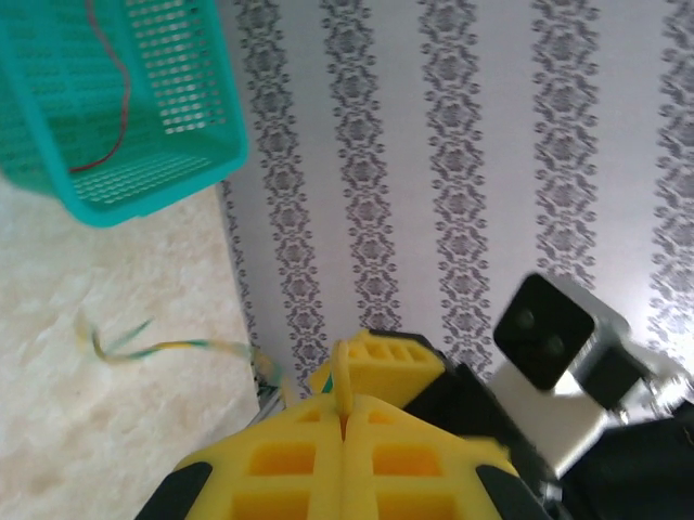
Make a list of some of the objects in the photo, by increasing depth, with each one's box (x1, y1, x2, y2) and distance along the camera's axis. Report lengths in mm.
- teal plastic basket: [0, 0, 247, 226]; 402 mm
- red wire: [69, 0, 131, 172]; 439 mm

